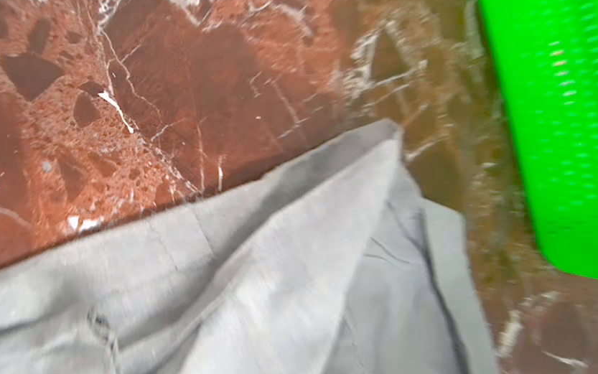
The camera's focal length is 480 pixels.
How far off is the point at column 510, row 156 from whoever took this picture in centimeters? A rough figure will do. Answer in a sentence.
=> The z-distance from the camera to the point at column 510, row 156 is 48 centimeters.
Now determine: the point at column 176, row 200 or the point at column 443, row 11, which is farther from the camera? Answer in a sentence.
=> Measured from the camera, the farther of the point at column 176, row 200 and the point at column 443, row 11 is the point at column 443, row 11.
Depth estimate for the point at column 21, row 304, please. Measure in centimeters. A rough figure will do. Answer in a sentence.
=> The distance between the lens and the point at column 21, row 304 is 21 centimeters.
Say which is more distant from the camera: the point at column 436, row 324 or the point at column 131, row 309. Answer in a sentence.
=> Of the point at column 436, row 324 and the point at column 131, row 309, the one sitting further away is the point at column 436, row 324.
